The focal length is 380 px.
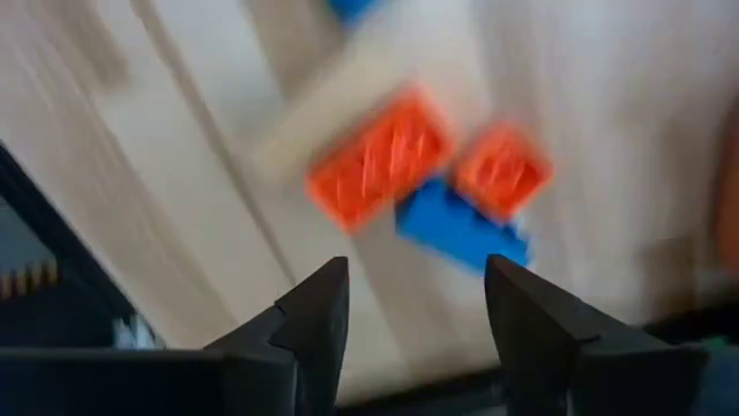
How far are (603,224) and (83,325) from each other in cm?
32.1

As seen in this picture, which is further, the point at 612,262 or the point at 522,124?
the point at 612,262

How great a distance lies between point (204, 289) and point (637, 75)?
25.7cm

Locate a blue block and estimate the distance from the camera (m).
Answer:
(463, 225), 0.176 m

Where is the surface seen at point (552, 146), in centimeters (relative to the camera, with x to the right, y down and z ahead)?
(8.8, -3.2, 18.4)

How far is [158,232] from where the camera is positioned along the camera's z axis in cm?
21.2

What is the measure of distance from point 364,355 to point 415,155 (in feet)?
0.49

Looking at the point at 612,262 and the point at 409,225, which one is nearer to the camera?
the point at 409,225

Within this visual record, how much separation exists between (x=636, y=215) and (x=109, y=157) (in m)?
0.28

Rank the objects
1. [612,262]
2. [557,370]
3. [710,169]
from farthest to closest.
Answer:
[612,262] → [710,169] → [557,370]

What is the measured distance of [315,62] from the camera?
16.9 cm

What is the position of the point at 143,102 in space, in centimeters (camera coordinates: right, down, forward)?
(-11.1, -5.2, 17.9)

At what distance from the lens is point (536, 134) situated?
0.596 feet

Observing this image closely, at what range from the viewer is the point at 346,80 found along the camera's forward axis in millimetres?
160

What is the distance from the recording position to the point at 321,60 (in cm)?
16.9

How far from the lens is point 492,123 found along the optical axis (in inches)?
7.07

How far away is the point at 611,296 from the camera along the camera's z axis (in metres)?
0.23

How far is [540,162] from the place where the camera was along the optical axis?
16.5cm
